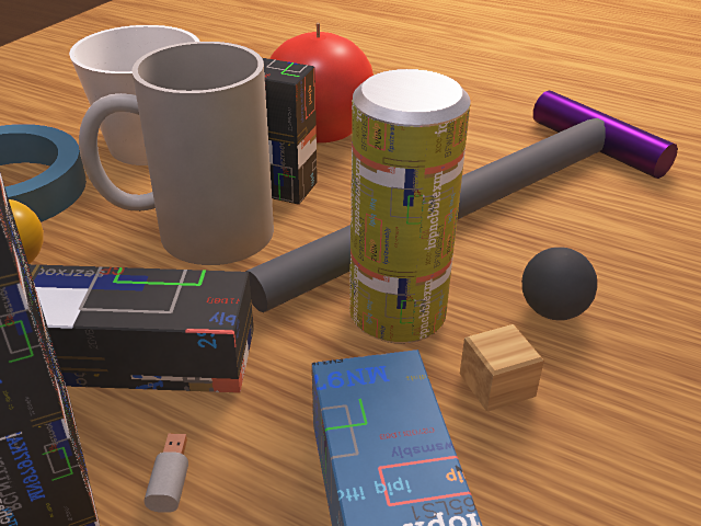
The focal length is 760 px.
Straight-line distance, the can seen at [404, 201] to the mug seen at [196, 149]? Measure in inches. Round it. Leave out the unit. 5
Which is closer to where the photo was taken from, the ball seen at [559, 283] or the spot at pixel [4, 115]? ball seen at [559, 283]
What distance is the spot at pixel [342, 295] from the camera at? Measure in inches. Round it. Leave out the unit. 17
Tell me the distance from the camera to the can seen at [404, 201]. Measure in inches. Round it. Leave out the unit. 14
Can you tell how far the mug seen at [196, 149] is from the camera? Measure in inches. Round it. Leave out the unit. 16
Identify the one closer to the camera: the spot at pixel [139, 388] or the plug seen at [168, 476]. plug seen at [168, 476]
